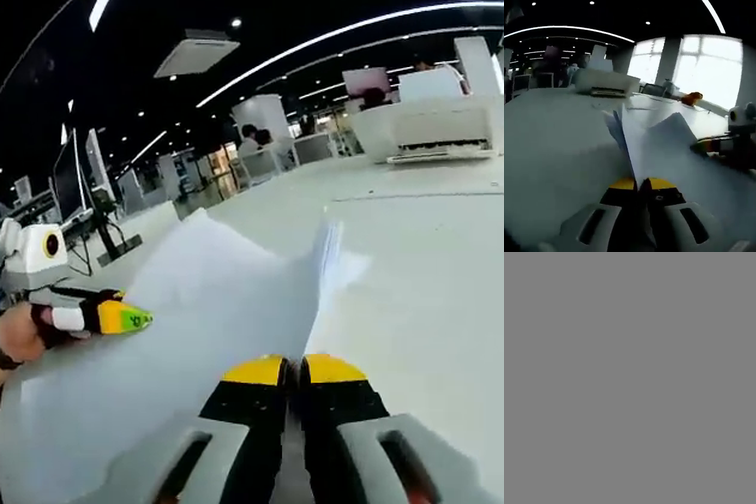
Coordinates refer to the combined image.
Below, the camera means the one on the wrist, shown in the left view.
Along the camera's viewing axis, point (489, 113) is twenty-nine centimetres out.
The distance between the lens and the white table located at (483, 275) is eleven centimetres.
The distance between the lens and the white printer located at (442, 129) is forty-two centimetres.
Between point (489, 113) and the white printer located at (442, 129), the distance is fourteen centimetres.
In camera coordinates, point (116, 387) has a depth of fourteen centimetres.
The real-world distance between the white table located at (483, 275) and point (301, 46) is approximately four hundred sixty-four centimetres.
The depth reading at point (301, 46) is three hundred fourteen centimetres.
